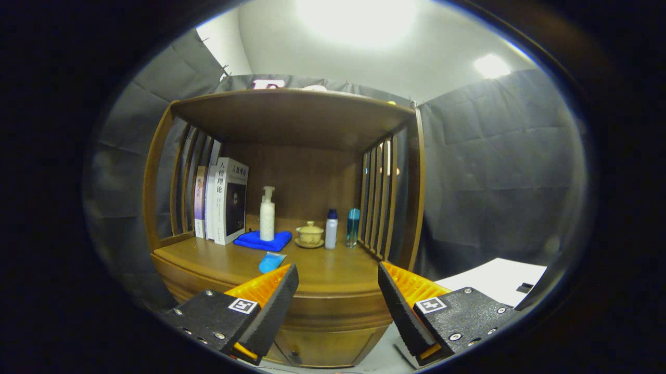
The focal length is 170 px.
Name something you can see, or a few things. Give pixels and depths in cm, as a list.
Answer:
- shelf roof (291, 117): 36.1 cm
- blue bottle (352, 227): 52.9 cm
- saucer (309, 245): 47.0 cm
- folded blue cloth (256, 243): 41.2 cm
- countertop stand books (223, 202): 38.2 cm
- white pump bottle (267, 214): 46.8 cm

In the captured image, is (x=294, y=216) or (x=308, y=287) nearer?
(x=308, y=287)

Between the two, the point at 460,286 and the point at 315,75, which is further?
the point at 315,75

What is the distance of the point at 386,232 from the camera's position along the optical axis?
1.205ft

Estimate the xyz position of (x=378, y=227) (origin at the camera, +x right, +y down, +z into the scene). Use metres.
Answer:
(0.108, 0.100, 0.426)

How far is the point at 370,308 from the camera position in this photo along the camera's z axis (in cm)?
24.2

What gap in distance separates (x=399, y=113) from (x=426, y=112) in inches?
49.01

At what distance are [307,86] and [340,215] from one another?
1.16 meters

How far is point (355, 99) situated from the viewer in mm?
280

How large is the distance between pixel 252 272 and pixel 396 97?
1698 millimetres

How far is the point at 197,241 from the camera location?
13.55 inches

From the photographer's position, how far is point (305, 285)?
0.26 meters

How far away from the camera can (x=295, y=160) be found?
593 mm

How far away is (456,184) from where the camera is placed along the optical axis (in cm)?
90.2

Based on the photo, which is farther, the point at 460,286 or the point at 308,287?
the point at 460,286

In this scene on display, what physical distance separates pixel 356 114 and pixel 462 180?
3.024 ft

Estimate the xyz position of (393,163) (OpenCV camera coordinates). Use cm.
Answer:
(12.6, -7.8, 35.9)

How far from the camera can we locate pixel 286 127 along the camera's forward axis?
420 millimetres
